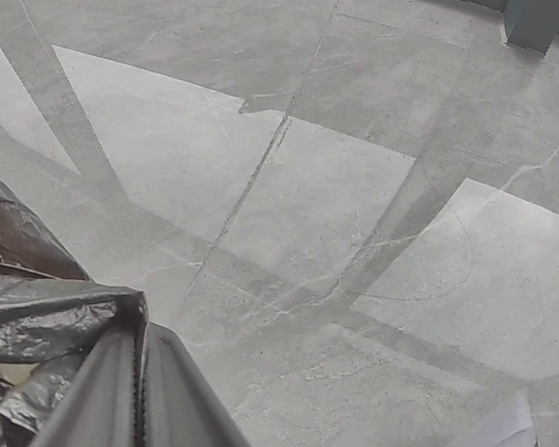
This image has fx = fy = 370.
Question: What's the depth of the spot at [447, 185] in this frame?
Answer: 39.3cm.

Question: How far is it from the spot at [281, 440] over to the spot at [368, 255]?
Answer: 16.9cm.

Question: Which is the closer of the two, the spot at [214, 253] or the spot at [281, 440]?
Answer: The spot at [281, 440].

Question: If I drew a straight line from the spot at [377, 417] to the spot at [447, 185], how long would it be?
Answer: 22.7cm.

